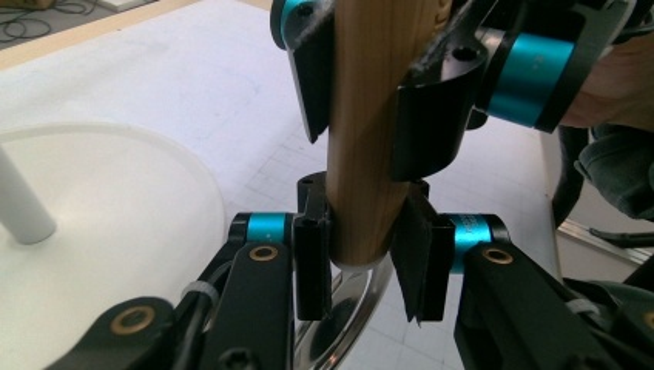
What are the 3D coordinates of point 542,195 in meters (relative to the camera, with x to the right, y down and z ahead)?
(0.205, 0.011, 0.314)

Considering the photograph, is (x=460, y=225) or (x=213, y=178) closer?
(x=460, y=225)

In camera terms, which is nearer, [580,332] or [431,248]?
[580,332]

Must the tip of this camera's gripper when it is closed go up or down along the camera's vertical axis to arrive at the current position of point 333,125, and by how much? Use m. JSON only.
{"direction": "up", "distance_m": 0.020}

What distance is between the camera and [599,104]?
162 mm

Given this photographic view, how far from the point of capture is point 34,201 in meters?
0.176

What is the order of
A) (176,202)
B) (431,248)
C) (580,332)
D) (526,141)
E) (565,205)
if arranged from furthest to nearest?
(526,141)
(565,205)
(176,202)
(431,248)
(580,332)

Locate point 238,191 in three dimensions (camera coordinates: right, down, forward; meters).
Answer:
(-0.066, 0.006, 0.253)

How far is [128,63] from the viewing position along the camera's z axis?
1.148ft

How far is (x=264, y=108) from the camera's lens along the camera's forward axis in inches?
13.12

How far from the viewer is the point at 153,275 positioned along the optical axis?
0.186 meters

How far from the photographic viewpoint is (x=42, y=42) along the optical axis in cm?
35.5

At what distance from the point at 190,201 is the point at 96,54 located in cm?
24.8

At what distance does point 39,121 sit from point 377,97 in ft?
1.056

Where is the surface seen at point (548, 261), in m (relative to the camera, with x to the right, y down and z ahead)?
(0.173, 0.060, 0.257)

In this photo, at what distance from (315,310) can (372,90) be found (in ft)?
0.165

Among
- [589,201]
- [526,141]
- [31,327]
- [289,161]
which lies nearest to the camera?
[31,327]

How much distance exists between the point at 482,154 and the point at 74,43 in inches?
17.76

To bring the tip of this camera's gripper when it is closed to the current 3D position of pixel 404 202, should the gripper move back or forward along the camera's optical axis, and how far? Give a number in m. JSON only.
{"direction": "back", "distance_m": 0.028}

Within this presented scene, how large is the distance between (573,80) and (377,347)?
0.169 m

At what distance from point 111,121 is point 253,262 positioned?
289 millimetres

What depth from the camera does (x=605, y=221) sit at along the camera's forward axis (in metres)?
1.274

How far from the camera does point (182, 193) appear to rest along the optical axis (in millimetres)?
229

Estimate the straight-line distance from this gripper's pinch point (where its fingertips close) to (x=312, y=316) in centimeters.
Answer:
4.5

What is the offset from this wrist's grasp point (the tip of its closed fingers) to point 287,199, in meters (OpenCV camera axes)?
(-0.040, 0.005, 0.143)

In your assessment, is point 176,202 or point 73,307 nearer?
point 73,307

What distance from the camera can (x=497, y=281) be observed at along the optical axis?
2.36 inches
